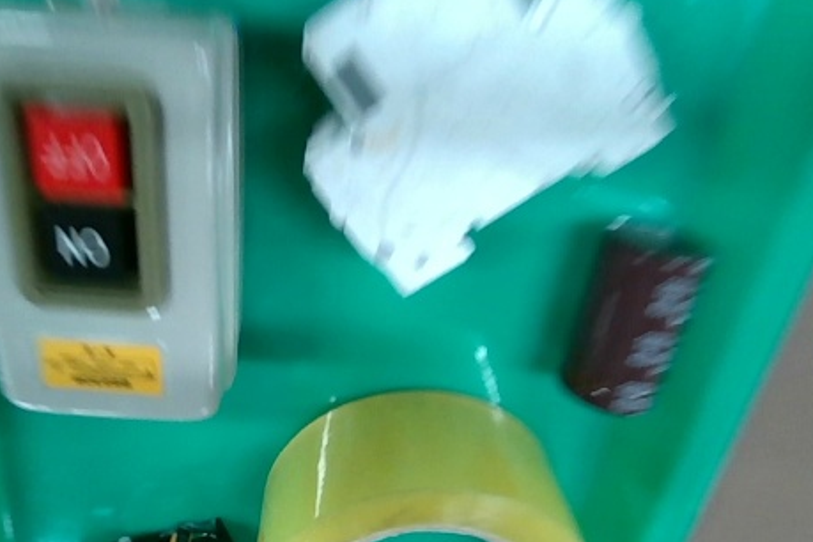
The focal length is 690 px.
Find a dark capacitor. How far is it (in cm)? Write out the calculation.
Position in the image: (634, 317)
Opposite edges: (594, 404), (663, 230)
Size in pixels = sqrt((663 - 594)^2 + (404 - 230)^2) = 187 px
Physical size: about 5.4 cm
Depth = focal length * physical size / size in pixels = 690 * 5.4 / 187 = 19.9 cm
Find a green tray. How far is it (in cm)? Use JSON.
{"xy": [294, 351], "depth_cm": 22.6}
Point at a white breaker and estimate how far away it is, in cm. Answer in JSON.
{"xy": [472, 116], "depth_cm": 15.7}
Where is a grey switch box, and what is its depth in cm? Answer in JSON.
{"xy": [91, 209], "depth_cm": 15.2}
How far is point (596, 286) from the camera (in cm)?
19.8
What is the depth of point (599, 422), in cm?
23.7
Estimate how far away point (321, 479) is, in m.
0.21
